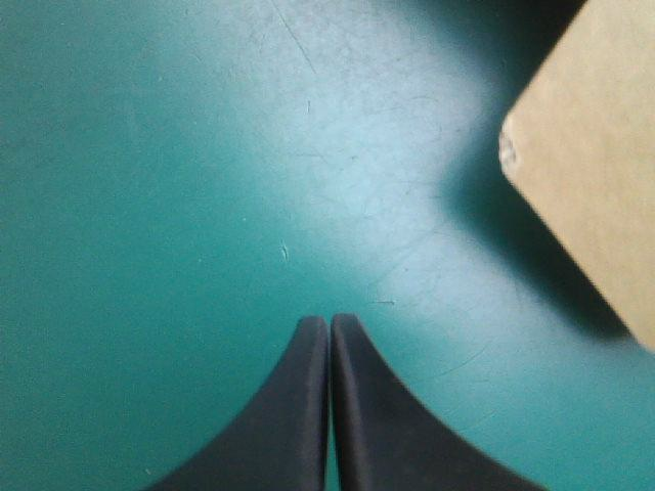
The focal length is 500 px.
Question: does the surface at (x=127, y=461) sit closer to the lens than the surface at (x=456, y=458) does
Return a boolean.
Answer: false

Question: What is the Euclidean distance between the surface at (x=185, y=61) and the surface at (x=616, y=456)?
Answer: 259 mm

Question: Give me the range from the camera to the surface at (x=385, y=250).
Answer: 229 mm

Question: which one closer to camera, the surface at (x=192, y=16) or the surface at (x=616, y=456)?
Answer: the surface at (x=616, y=456)

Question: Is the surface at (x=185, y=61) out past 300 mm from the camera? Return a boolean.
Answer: false

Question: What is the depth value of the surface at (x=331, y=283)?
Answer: 229 mm

